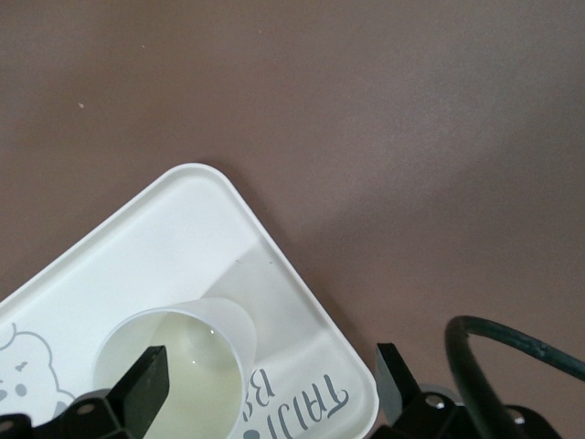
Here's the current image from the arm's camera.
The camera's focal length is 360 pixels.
Which direction, left or right, would you tug the white cup at pixel <204, 351> to get it farther from the middle of the image? Answer in JSON. Answer: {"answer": "left"}
If this photo were printed mirror-reversed across a two-page spread, which page would the white cup at pixel <204, 351> be on, right or left? Answer in JSON. Answer: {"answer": "right"}
If the camera pans right, will the tray at pixel <186, 241> drift toward the middle of the frame? Answer in JSON. Answer: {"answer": "no"}
With x increasing rightward, is the step dx from the tray at pixel <186, 241> to the image centre positive? Answer in JSON. Answer: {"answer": "yes"}
